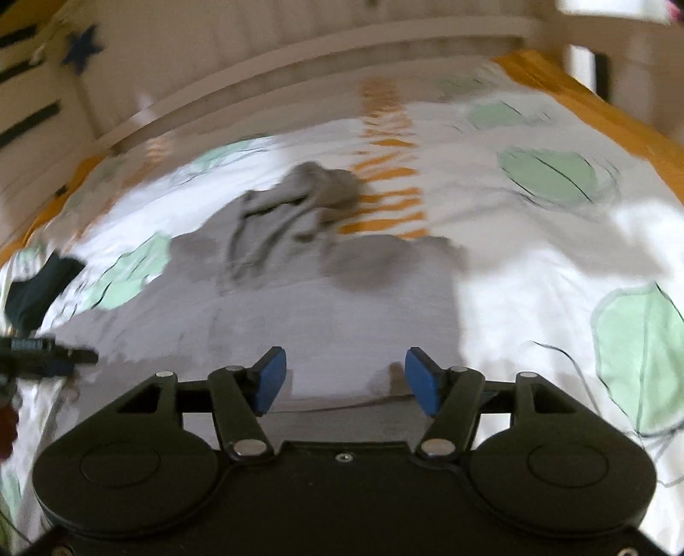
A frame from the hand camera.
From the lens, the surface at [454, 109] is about 21.0 inches away.
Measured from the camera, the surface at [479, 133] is 16.8 inches away.
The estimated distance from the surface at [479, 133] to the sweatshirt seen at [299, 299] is 14.9 inches.
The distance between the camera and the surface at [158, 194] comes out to 25.9 inches.
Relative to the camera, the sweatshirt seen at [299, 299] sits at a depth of 10.9 inches.
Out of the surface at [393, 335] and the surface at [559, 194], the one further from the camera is the surface at [559, 194].
